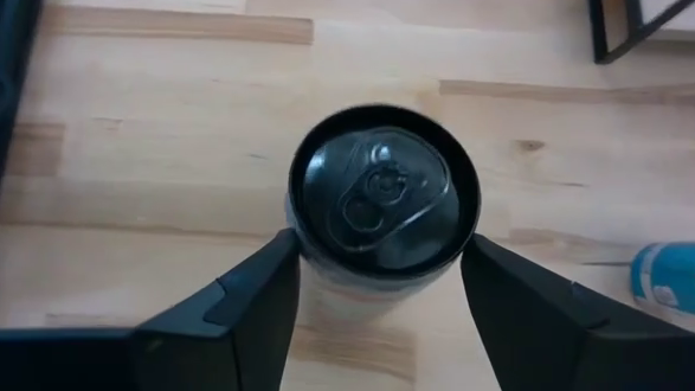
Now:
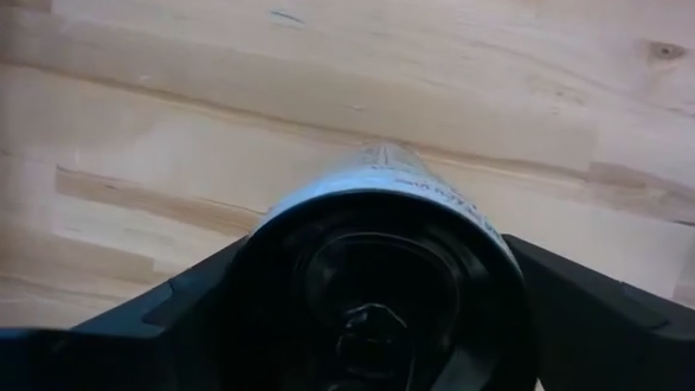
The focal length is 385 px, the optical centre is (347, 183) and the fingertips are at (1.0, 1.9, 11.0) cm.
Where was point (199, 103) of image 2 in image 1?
[191, 233]
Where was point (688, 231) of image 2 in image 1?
[596, 270]
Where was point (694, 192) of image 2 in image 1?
[586, 239]
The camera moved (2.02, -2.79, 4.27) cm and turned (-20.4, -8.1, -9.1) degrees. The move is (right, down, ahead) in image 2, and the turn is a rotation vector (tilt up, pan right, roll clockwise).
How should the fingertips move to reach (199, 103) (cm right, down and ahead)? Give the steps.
Match in image 1: (191, 233)
Lens distortion: small
With the camera's turn undone = (191, 233) rotated by (20.4, 8.1, 9.1) degrees = (253, 74)
Shift in x = 253 - 199 = 54 px
Pixels from centre = 253 - 347 = -94 px
Depth = (focal length * move right - pixels from centre * move ahead) / shift = (385 * 2.02 - (-94) * 4.27) / 54 = (777.7 - (-401.38)) / 54 = 1179.08 / 54 = 21.8 cm
Right of the camera = (x - centre x) * depth / focal length = (199 - 347) * 21.8 / 385 = -8.4 cm
Down from the camera = (y - centre y) * depth / focal length = (103 - 183) * 21.8 / 385 = -4.5 cm
Offset = (right, down, depth) - fingertips = (-8.4, -4.5, 21.8) - (1.0, 1.9, 11.0) = (-9.4, -6.4, 10.8) cm
Between the fingers? no
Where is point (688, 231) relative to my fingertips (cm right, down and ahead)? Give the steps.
Match in image 1: (596, 270)
Lens distortion: small
With the camera's turn undone = (596, 270) rotated by (20.4, 8.1, 9.1) degrees = (663, 179)
Shift in y = 179 - 231 = -52 px
Pixels from centre = 179 - 183 = -4 px
Depth = (focal length * move down - pixels from centre * move ahead) / shift = (385 * (-2.79) - (-4) * 4.27) / (-52) = (-1074.15 - (-17.08)) / (-52) = -1057.07 / (-52) = 20.3 cm
Right of the camera: about 18.3 cm
Down from the camera: about 2.6 cm
Offset = (right, down, depth) - fingertips = (18.3, 2.6, 20.3) - (1.0, 1.9, 11.0) = (17.3, 0.7, 9.3) cm
Between the fingers? no
